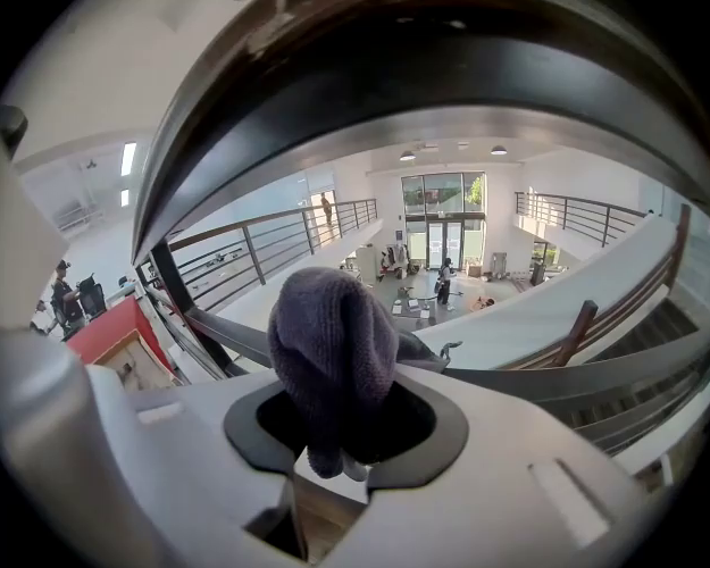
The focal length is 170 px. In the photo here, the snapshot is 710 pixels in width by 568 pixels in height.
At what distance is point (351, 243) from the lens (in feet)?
13.449

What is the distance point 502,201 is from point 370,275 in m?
6.013

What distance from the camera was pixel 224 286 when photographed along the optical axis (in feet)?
5.363

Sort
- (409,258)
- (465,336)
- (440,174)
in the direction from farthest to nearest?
(409,258) → (440,174) → (465,336)

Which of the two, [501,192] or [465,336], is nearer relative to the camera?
[465,336]

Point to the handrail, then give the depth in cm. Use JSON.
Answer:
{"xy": [252, 252], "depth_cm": 186.2}

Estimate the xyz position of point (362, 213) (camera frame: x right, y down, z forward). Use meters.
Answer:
(0.273, -2.400, 5.577)

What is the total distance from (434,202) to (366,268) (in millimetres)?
3885

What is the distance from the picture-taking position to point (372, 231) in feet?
18.221

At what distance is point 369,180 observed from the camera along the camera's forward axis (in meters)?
6.160

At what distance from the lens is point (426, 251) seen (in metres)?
6.927

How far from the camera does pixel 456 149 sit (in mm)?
4186

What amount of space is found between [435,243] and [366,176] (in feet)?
12.573

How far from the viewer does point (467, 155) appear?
13.834 feet

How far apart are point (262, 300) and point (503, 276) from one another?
8.248m

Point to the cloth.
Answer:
(331, 349)

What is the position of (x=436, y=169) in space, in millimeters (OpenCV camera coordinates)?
(2938, -4070, 5177)

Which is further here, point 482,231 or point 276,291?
point 482,231

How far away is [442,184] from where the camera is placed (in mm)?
5522
